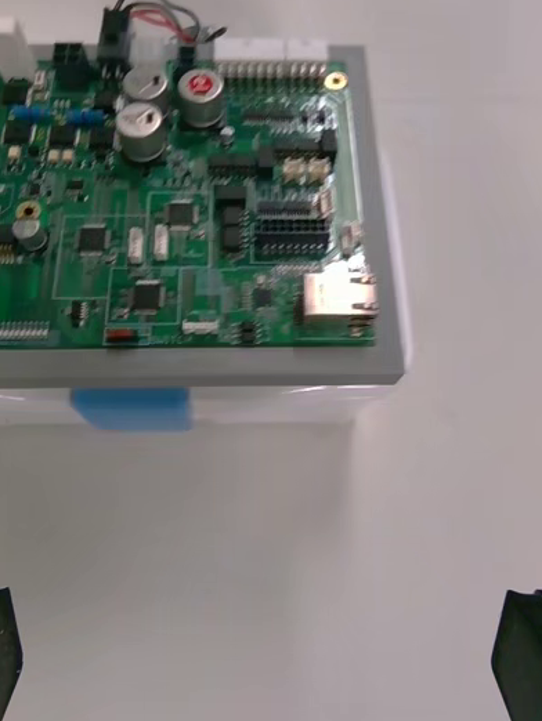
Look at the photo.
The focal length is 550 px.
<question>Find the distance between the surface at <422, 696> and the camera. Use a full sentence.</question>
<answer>Looking through the camera, the surface at <422, 696> is about 284mm away.</answer>
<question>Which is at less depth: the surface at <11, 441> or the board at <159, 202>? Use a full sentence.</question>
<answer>In the depth comparison of the surface at <11, 441> and the board at <159, 202>, the closer one is the board at <159, 202>.</answer>
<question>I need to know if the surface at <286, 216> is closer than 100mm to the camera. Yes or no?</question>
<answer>no</answer>
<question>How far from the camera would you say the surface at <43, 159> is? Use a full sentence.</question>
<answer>The camera is separated from the surface at <43, 159> by 217mm.</answer>
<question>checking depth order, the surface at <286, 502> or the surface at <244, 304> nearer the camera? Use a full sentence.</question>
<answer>Looking at the surface at <286, 502> and the surface at <244, 304>, what sits nearer the lens is the surface at <244, 304>.</answer>
